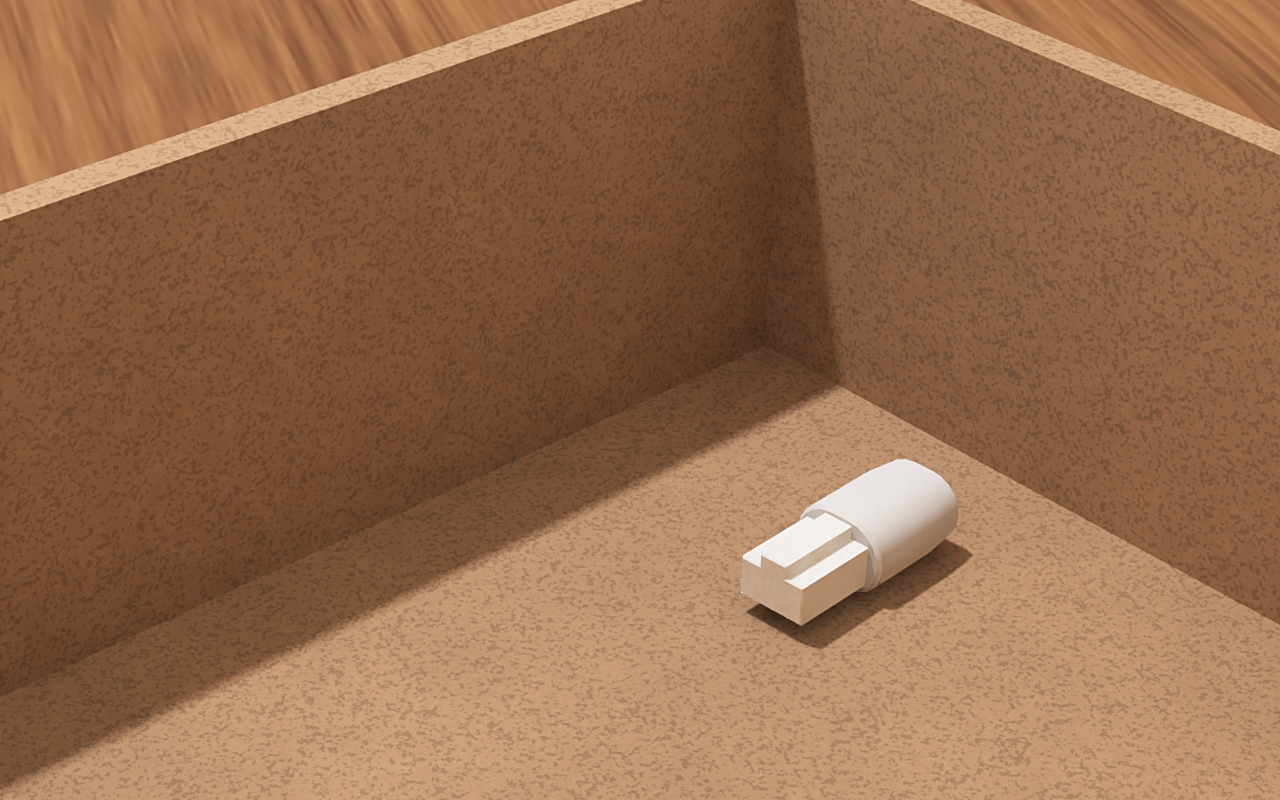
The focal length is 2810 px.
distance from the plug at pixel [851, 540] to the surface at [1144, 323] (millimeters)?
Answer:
approx. 54 mm
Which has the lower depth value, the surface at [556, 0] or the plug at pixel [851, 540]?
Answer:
the plug at pixel [851, 540]
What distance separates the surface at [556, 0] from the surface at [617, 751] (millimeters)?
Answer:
approx. 265 mm
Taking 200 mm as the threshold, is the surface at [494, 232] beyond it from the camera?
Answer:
yes
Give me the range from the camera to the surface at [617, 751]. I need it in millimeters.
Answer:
approx. 384 mm
